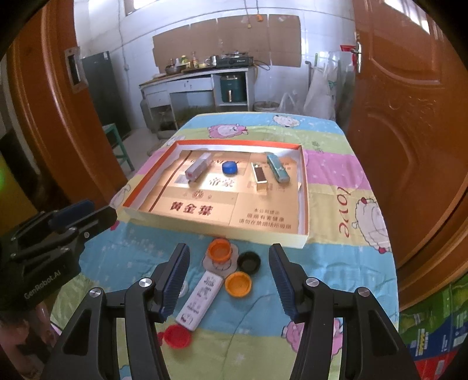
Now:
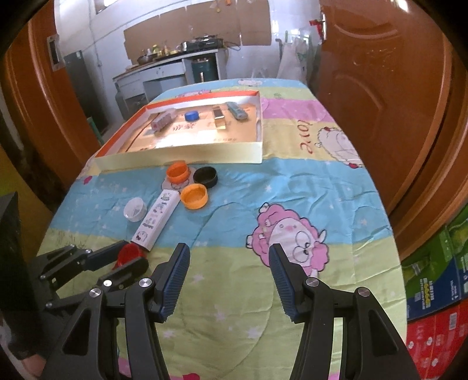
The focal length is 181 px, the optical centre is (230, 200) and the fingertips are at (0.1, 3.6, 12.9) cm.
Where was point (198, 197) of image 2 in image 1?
[241, 284]
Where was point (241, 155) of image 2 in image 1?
[285, 242]
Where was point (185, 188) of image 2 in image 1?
[228, 274]
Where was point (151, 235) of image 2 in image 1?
[196, 319]
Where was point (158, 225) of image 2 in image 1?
[203, 310]
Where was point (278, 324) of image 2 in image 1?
out of view
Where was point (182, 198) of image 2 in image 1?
[226, 284]
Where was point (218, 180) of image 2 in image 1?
[261, 266]
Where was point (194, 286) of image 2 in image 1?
[236, 364]
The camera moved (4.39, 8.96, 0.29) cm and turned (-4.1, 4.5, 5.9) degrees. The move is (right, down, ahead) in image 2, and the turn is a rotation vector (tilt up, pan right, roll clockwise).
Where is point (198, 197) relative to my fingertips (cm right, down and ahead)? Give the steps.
In image 1: (241, 284)
Lens distortion: too large to triangulate
Depth by eye ≈ 20.4 cm
Right of the camera = (x − centre x) × depth / focal length = (198 − 230) × 20.4 / 181 = -3.6 cm
Down from the camera = (y − centre y) × depth / focal length = (197 − 200) × 20.4 / 181 = -0.3 cm
From the fingertips = (right, down, depth) − fingertips = (-3.6, -0.3, 20.4) − (0.1, 3.6, 12.9) = (-3.7, -3.9, 7.5) cm
Would closing now pinch that exact spot? no
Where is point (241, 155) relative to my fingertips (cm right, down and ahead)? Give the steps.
In image 1: (285, 242)
Lens distortion: small
Corrected for the turn = (285, 242) rotated by (4.1, -4.5, -5.9) degrees = (272, 223)
Disparity in y = 223 − 155 = 68 px
Pixels from centre = 223 − 200 = 23 px
Depth = (focal length × move down − pixels from centre × move ahead) / disparity = (181 × 8.96 − 23 × 0.29) / 68 = (1621.76 − 6.67) / 68 = 1615.09 / 68 = 23.8 cm
Right of the camera = (x − centre x) × depth / focal length = (241 − 230) × 23.8 / 181 = 1.4 cm
Down from the camera = (y − centre y) × depth / focal length = (155 − 200) × 23.8 / 181 = -5.9 cm
From the fingertips = (right, down, depth) − fingertips = (1.4, -5.9, 23.8) − (0.1, 3.6, 12.9) = (1.3, -9.5, 10.9) cm
Would closing now pinch that exact spot? no
